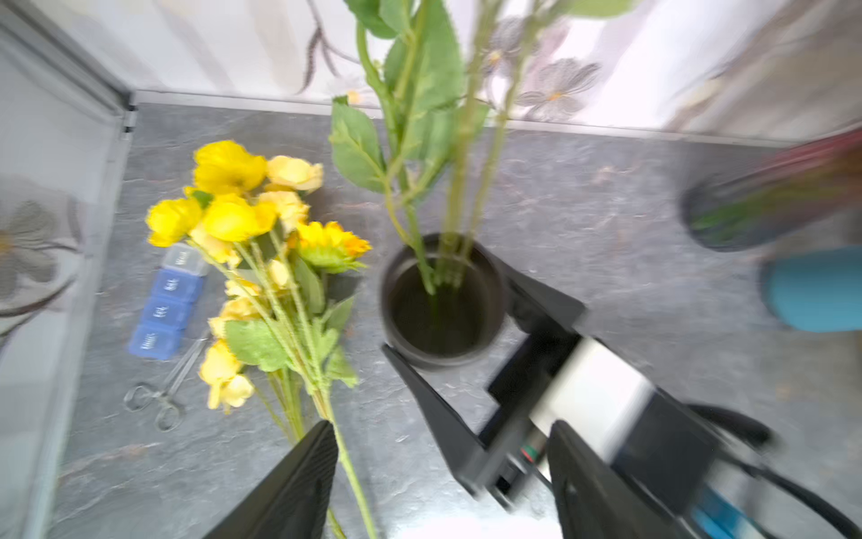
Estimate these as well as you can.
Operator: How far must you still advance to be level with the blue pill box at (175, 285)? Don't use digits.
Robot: Twenty-two centimetres
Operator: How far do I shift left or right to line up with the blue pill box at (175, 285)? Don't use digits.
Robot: Twenty-nine centimetres left
